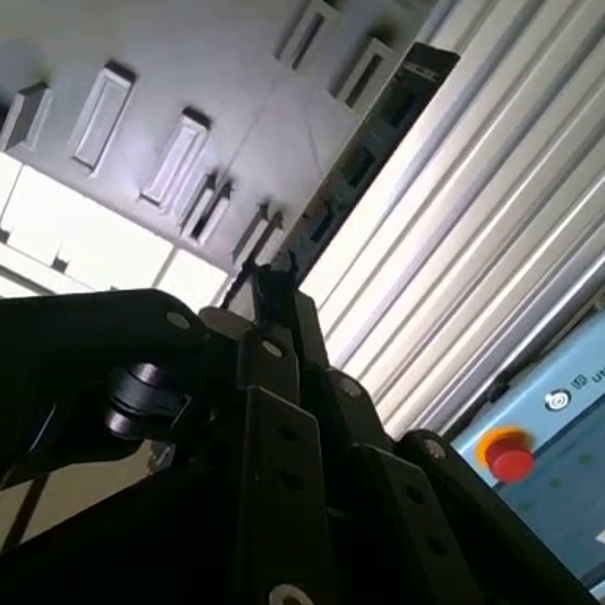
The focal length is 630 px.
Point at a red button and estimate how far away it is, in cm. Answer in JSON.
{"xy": [509, 457], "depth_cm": 40.3}
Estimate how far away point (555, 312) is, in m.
0.419
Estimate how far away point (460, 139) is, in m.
0.363
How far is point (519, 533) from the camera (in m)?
0.099
